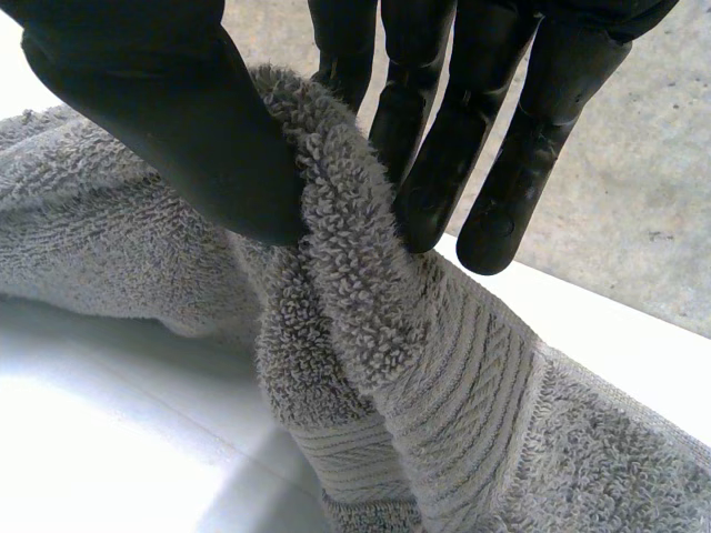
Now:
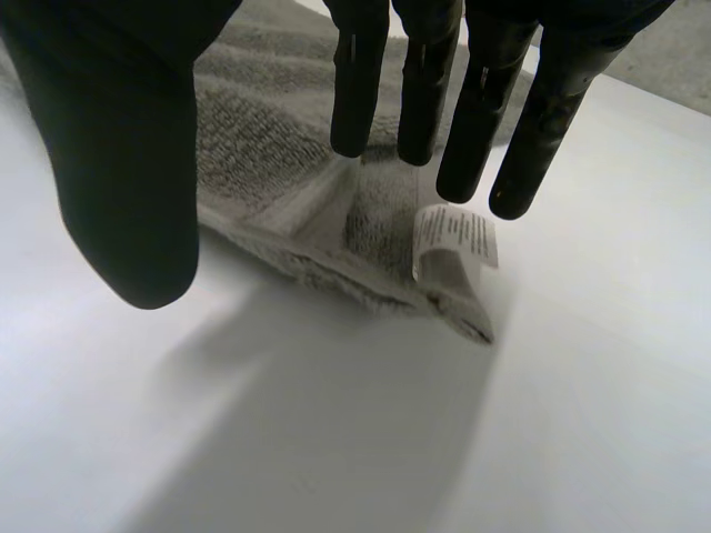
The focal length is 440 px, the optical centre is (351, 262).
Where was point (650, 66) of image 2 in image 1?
[630, 286]
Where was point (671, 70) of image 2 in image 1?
[650, 291]
